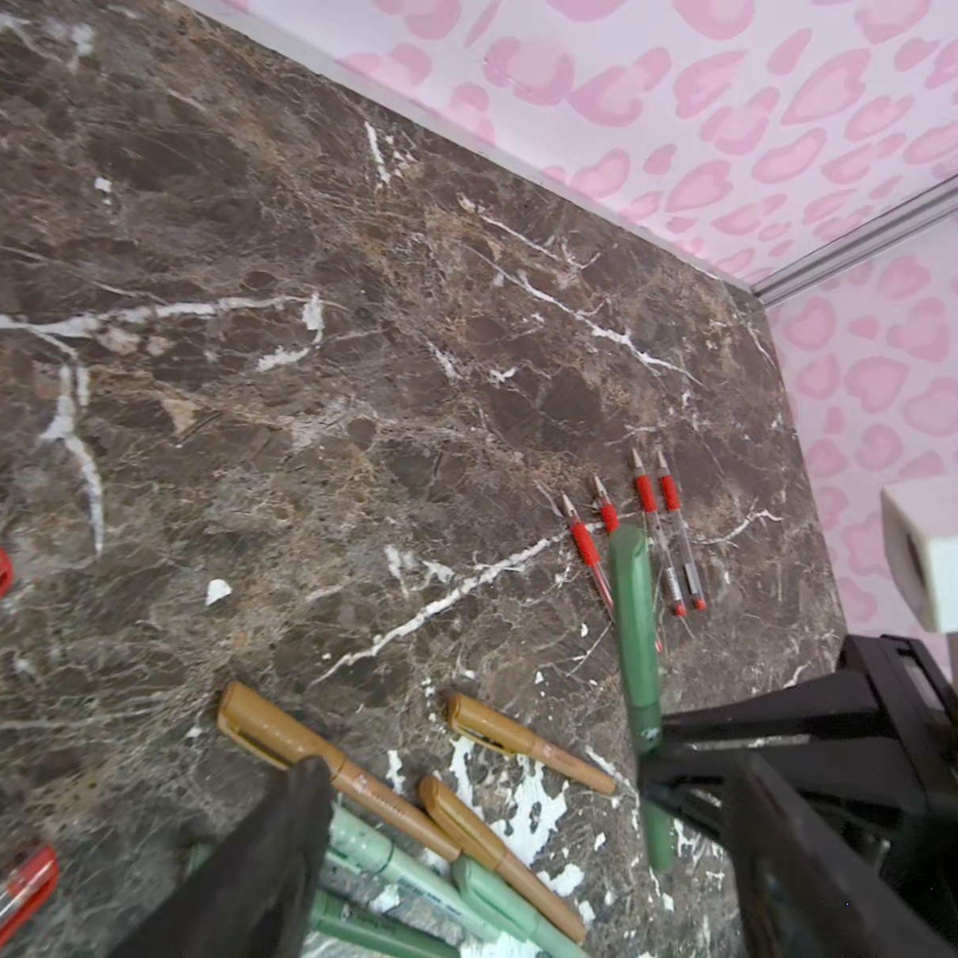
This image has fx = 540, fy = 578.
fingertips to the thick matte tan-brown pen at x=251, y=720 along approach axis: 0.089 m
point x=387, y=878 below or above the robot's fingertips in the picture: below
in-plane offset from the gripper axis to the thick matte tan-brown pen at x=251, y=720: 0.111 m to the left, 0.091 m down
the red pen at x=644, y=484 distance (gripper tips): 0.374 m
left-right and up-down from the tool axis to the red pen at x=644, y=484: 0.098 m to the right, 0.121 m down
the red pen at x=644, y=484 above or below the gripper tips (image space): above
